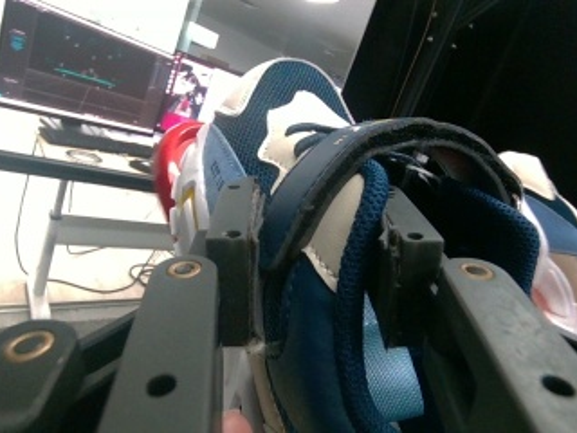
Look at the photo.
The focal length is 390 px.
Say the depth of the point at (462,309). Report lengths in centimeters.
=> Maybe 6.5 centimeters.
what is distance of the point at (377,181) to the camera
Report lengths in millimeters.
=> Roughly 91 millimeters.
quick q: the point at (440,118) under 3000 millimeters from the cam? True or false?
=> True.
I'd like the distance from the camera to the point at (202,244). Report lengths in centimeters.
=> That's 9.3 centimeters.
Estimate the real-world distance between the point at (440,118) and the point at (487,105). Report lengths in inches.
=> Straight line: 6.5 inches.
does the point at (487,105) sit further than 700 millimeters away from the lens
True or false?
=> True.
